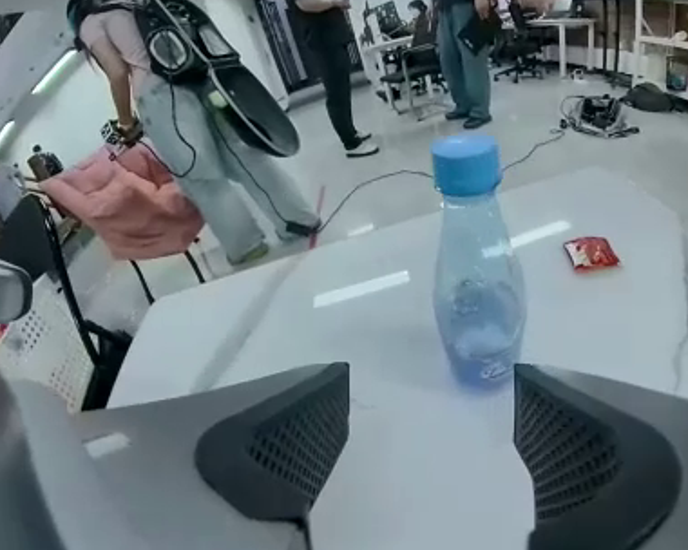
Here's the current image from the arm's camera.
Between the spot at pixel (x=531, y=20) and the spot at pixel (x=491, y=384), the one that comes first in depth is the spot at pixel (x=491, y=384).
distance from the spot at pixel (x=210, y=400) to the spot at pixel (x=191, y=227) is roughly 141.2 cm
The nearer to the camera, of the spot at pixel (x=247, y=364) and the spot at pixel (x=192, y=230), is the spot at pixel (x=247, y=364).
Looking through the camera, the spot at pixel (x=191, y=227) is about 129.1 cm away.
Along the camera's viewing axis, the spot at pixel (x=469, y=185) is 9.9 cm out.
The spot at pixel (x=210, y=400) appears at a camera distance of 8.5 cm.
The straight-line distance between the spot at pixel (x=247, y=364) and the spot at pixel (x=531, y=20) is 461.4 cm.
